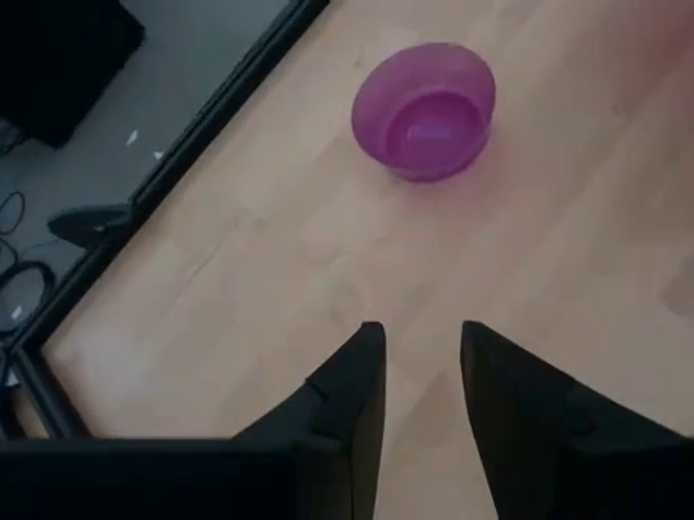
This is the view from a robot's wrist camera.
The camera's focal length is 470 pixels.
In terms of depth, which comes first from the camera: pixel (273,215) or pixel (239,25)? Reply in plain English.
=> Pixel (273,215) sits closer.
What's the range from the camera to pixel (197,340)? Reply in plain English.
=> Roughly 44 centimetres from the viewpoint.
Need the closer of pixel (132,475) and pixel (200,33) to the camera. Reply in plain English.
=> That's pixel (132,475).
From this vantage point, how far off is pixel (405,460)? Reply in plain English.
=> It's 33 centimetres away.
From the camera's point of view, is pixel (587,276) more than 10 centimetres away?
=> yes
